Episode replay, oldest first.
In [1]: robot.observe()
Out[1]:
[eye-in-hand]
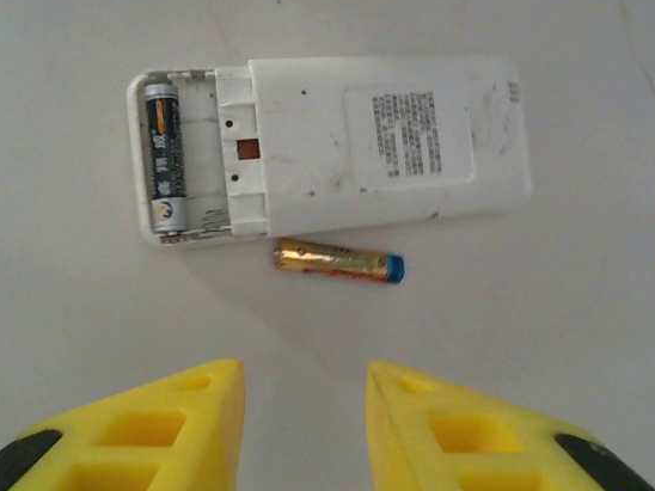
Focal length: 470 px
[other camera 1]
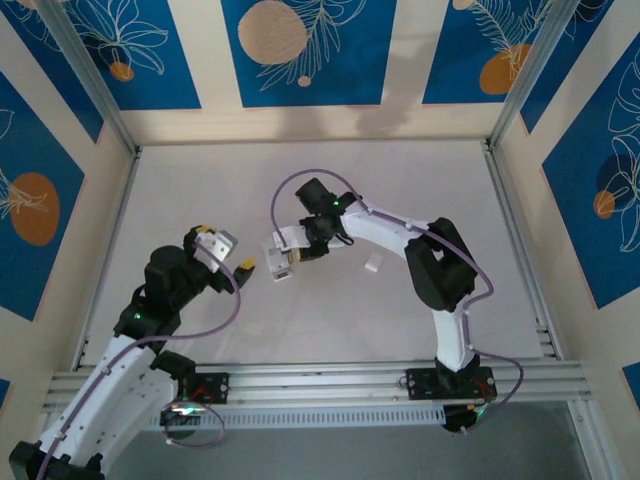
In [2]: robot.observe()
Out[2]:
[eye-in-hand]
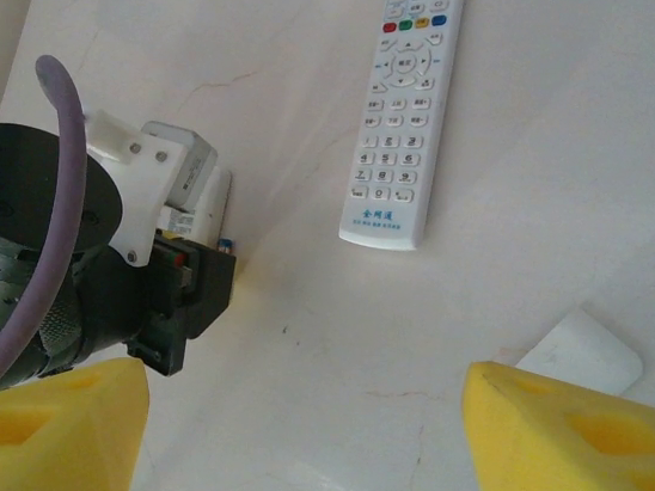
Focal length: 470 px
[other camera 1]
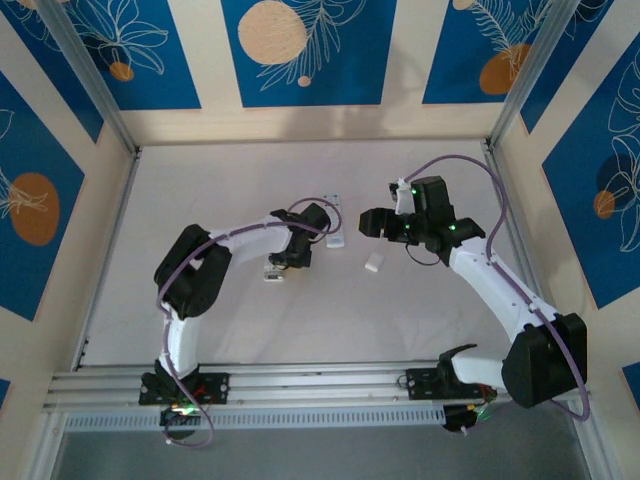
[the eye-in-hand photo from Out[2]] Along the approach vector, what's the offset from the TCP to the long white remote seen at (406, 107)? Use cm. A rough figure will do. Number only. 20
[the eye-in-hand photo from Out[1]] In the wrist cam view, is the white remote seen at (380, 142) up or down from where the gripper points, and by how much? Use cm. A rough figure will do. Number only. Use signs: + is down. -3
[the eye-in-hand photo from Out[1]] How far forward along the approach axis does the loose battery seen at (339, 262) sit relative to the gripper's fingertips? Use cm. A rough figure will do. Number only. 6
